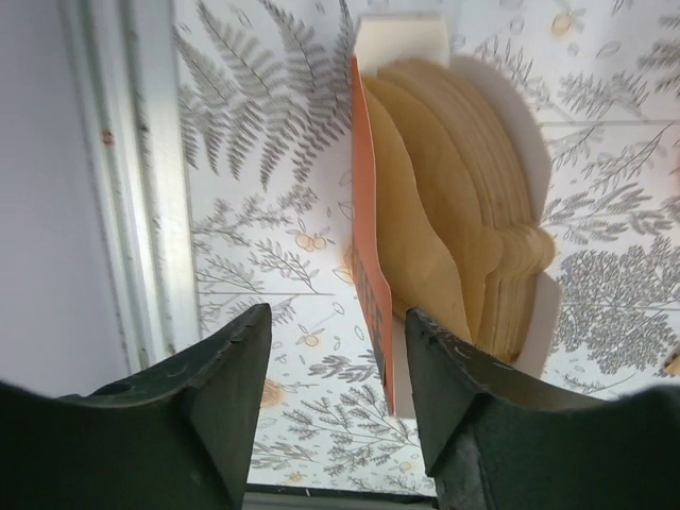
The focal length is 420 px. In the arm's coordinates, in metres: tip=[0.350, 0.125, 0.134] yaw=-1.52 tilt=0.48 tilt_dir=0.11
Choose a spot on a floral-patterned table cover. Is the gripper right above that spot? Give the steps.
Floral-patterned table cover: pixel (593, 66)
Spot straight below the gripper: (343, 218)
Gap right in the picture ≈ 0.131 m
Gap up in the picture ≈ 0.088 m
Picture right, in the arm's axes = (cos(yaw), sin(yaw)) = (cos(-1.52), sin(-1.52)) = (0.051, -0.999)
Picture up, in the arm's axes = (-sin(yaw), cos(yaw)) = (0.999, 0.051)
Move = gap right × picture right + gap up × picture up = 0.131 × (0.051, -0.999) + 0.088 × (0.999, 0.051) = (0.095, -0.126) m
Goal = tip + move = (0.350, 0.125) + (0.095, -0.126) = (0.445, -0.001) m
Distance to move = √(0.095² + (-0.126)²) = 0.158 m
Lined up (within 0.02 m)? 0.158 ≥ 0.02, so no
